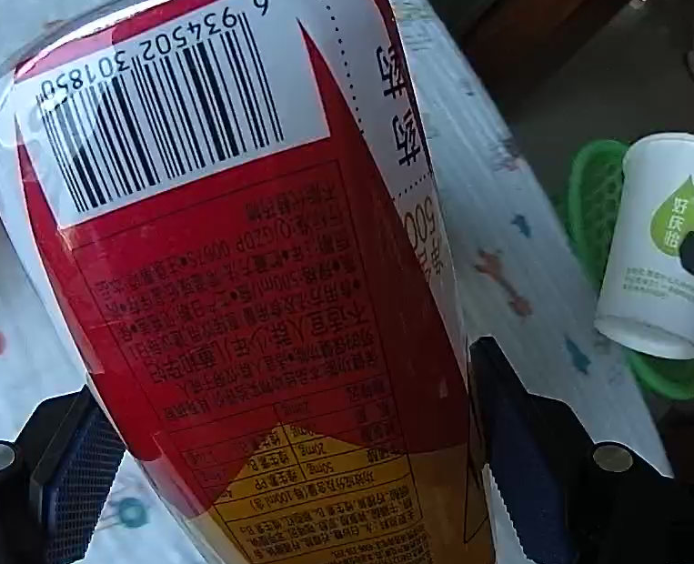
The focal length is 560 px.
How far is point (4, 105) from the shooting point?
0.064 meters

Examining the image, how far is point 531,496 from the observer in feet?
0.282

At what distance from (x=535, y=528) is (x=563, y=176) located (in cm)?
195.4

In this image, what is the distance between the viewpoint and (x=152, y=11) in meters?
0.062

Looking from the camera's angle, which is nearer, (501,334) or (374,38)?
(374,38)

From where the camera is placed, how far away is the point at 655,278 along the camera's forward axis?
0.207 metres

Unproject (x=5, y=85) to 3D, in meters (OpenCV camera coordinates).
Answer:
(-0.048, -0.026, 0.064)

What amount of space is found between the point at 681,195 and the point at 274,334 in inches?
7.87

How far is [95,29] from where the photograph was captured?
0.203 ft

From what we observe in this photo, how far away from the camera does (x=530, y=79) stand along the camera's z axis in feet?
4.464

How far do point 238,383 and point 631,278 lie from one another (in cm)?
19.2

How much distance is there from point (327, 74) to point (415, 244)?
0.094ft

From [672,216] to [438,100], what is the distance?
0.725 ft

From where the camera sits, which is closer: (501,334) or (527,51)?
(501,334)

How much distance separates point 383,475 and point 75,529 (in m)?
0.051

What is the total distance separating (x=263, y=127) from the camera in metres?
0.069

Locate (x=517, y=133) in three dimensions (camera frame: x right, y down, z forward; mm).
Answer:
(584, -489, 1802)

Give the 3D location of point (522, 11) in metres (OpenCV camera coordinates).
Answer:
(0.417, -0.607, 1.144)

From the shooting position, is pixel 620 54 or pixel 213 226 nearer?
pixel 213 226

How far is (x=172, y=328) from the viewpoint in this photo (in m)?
0.075

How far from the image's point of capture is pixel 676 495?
0.236ft

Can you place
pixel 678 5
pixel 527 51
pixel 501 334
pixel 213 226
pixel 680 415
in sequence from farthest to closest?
1. pixel 678 5
2. pixel 680 415
3. pixel 527 51
4. pixel 501 334
5. pixel 213 226

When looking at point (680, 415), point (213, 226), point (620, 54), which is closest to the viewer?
point (213, 226)
